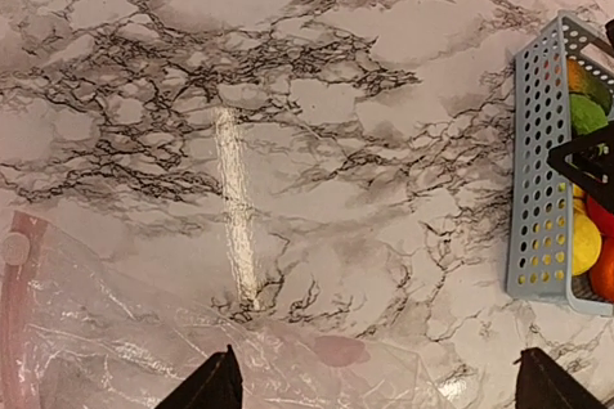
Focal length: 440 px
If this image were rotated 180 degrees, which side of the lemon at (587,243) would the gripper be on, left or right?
right

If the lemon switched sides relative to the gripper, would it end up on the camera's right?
no

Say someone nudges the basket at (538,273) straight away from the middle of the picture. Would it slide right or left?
right

